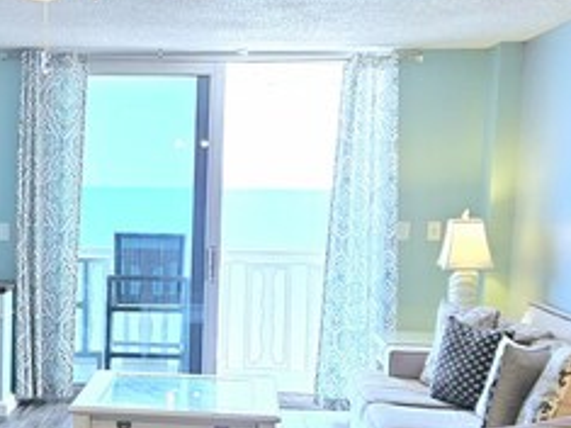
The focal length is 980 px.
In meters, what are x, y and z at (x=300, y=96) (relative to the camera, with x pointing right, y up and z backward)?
(0.08, 0.74, -6.39)

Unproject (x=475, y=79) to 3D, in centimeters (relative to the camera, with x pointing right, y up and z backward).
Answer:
(111, 80, -631)

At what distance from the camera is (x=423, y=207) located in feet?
20.8

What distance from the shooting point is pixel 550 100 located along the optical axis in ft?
18.2

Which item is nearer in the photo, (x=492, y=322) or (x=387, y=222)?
(x=492, y=322)

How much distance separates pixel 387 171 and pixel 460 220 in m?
0.60

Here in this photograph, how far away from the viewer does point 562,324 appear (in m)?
4.86

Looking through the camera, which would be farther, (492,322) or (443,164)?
(443,164)

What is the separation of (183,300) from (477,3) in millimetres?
2632

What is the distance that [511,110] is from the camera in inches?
241

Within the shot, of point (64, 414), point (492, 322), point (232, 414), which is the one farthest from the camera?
point (64, 414)

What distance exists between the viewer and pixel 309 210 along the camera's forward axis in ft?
21.8

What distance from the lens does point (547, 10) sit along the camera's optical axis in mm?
4895

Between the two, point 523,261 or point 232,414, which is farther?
point 523,261

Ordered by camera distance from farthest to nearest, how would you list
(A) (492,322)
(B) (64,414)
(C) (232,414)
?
(B) (64,414) > (A) (492,322) > (C) (232,414)

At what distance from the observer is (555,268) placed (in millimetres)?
5281

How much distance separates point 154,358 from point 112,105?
165 centimetres

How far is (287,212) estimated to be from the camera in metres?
6.62

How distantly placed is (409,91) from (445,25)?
1.00m

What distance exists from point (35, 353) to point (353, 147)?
7.75 ft

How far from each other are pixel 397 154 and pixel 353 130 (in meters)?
0.31

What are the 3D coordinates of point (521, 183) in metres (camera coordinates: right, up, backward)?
(1.32, 0.16, -6.00)

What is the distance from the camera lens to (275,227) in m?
6.65
